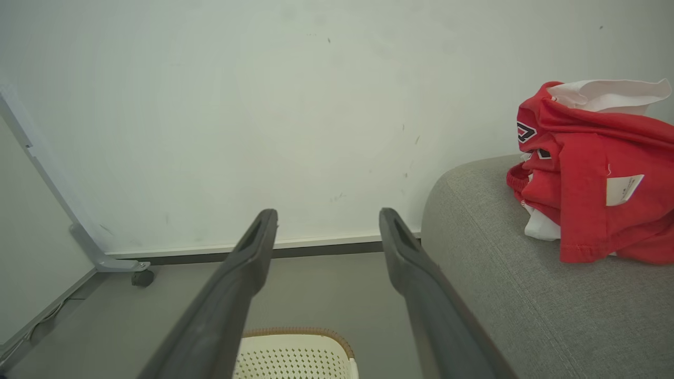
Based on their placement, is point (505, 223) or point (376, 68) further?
point (376, 68)

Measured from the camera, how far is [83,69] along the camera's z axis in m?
0.59

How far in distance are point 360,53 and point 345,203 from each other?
0.37m

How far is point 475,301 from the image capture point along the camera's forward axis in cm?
32.4

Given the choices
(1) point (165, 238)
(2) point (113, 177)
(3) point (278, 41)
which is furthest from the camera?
(1) point (165, 238)

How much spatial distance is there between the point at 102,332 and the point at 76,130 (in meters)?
0.57

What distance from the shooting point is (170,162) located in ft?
2.29

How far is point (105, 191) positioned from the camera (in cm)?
76.2

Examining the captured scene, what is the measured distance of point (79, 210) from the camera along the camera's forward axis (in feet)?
2.58

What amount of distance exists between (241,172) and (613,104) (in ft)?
2.35

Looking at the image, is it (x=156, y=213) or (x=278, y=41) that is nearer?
(x=278, y=41)

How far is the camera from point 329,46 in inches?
21.03

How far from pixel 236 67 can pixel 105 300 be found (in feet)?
2.75

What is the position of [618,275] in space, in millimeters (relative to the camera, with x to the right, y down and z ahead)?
(267, 63, 227)

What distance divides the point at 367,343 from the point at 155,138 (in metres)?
0.75

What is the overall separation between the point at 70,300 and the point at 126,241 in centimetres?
24.9

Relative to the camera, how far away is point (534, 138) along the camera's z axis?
12.46 inches

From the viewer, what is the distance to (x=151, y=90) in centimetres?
60.5

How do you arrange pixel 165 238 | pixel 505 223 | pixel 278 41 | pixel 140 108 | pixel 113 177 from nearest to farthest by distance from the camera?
pixel 505 223, pixel 278 41, pixel 140 108, pixel 113 177, pixel 165 238

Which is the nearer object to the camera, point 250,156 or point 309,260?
point 250,156

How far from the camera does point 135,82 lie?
59.7 centimetres

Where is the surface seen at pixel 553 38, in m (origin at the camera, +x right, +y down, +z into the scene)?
(0.436, -0.350, 0.489)

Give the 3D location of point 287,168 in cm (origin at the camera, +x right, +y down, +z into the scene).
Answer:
(-13.9, -11.2, 68.1)
